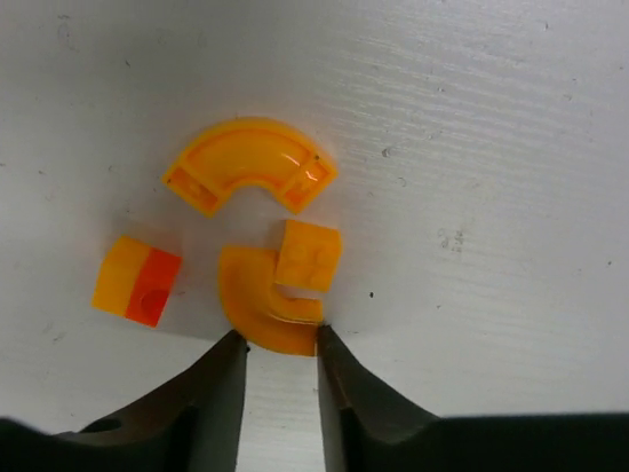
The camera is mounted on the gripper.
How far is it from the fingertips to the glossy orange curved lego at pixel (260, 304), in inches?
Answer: 0.6 in
